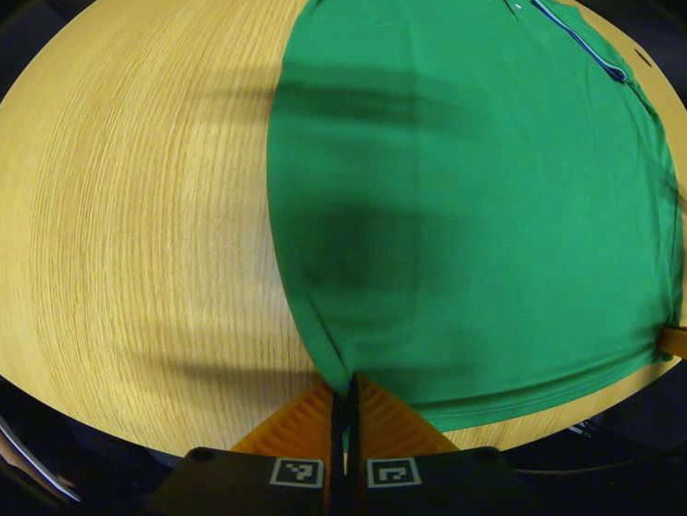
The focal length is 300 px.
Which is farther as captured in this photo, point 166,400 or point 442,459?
point 166,400

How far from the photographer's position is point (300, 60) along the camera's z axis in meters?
0.126

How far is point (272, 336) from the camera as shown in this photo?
0.438ft

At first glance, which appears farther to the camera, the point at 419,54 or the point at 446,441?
the point at 419,54

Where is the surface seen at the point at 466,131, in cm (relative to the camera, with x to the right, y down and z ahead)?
(6.5, -7.6, 13.4)

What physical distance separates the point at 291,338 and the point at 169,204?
9.4cm

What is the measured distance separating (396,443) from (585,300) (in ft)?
0.541

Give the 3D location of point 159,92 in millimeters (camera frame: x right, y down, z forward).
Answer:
(-107, -109, 121)

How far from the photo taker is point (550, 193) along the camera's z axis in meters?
0.141

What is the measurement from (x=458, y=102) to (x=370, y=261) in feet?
0.362

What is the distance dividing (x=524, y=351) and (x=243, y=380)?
0.526 ft

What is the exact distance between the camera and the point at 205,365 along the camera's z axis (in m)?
0.130

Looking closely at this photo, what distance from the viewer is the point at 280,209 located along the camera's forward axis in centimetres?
13.0

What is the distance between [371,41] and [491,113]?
0.084m

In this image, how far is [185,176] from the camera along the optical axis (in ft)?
0.406

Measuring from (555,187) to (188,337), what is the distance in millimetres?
224

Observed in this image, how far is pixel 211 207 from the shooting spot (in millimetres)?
126

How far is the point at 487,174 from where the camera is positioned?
0.449 feet

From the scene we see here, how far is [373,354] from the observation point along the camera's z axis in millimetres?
138

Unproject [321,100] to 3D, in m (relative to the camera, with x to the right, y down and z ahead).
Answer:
(-0.012, -0.088, 0.128)

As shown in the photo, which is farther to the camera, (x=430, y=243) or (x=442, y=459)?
(x=430, y=243)
